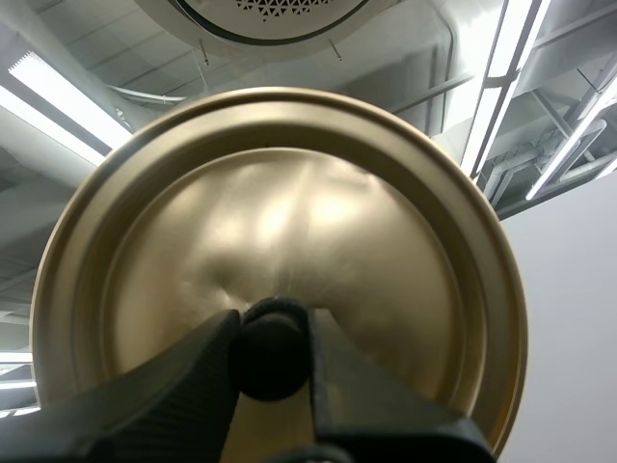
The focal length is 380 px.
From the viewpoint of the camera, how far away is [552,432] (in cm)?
39.7

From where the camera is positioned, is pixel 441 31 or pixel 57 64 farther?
pixel 441 31

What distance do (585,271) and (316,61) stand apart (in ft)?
6.400

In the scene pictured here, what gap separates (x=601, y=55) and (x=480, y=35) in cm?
88.1

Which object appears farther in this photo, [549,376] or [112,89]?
[112,89]

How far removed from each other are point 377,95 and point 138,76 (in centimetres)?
145.2

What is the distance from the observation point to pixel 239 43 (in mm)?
1250

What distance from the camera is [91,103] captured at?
164.9 cm

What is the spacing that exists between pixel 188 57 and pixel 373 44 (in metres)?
1.056

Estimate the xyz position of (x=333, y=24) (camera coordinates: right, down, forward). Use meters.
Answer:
(0.058, -0.683, 1.233)

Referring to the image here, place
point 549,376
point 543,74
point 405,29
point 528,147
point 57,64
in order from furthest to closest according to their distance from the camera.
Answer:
point 528,147, point 543,74, point 405,29, point 57,64, point 549,376

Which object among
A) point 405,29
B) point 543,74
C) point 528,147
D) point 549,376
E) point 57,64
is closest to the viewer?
point 549,376

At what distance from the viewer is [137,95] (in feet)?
7.547

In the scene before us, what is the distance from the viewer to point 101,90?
2.056 m

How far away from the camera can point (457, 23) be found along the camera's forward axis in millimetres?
2010

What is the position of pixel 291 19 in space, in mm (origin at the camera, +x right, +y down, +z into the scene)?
(-76, -678, 1196)

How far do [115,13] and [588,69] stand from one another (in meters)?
3.188

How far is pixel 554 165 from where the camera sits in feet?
11.472

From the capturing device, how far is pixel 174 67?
7.158ft

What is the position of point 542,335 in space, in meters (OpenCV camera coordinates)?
(0.263, 0.121, 0.430)

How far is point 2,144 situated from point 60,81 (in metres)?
0.637

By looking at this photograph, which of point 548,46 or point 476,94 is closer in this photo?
point 548,46

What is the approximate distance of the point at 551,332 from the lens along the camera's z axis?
0.428m
